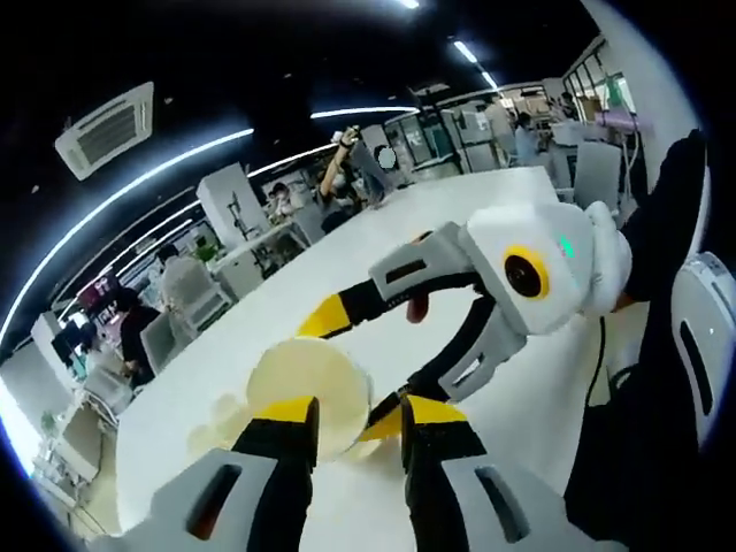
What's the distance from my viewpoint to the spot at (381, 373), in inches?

Approx. 15.0 in.

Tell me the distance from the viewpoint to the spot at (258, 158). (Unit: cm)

Approx. 434.4 cm.

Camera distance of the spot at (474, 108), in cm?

Approx. 383.4 cm.

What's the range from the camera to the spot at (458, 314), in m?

Approx. 0.424 m.

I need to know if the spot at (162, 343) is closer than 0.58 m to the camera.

No.

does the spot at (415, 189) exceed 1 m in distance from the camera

Yes.

